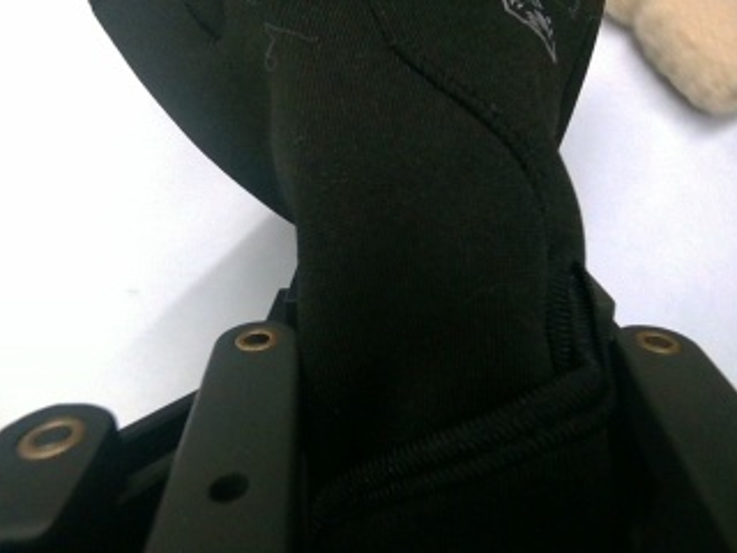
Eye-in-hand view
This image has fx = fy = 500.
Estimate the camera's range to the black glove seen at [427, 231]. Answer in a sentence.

I'd say 7.1cm.

